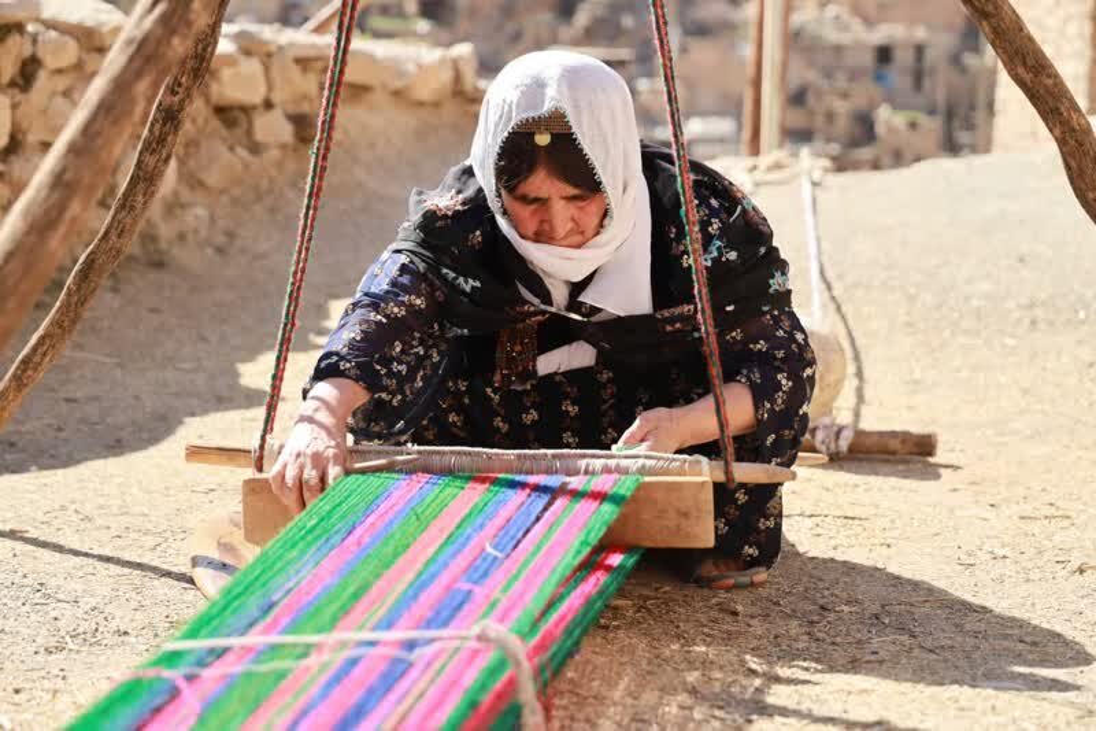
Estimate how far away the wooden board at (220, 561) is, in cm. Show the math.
Endpoints: (241, 523), (190, 575)
Physical size ≈ 16.5 cm
Apparent size = √((241 - 190)² + (575 - 523)²) = 73 px
Focal length ≈ 1430 px
Depth = focal length × physical size / apparent size = 1430 × 16.5 / 73 = 323.2 cm
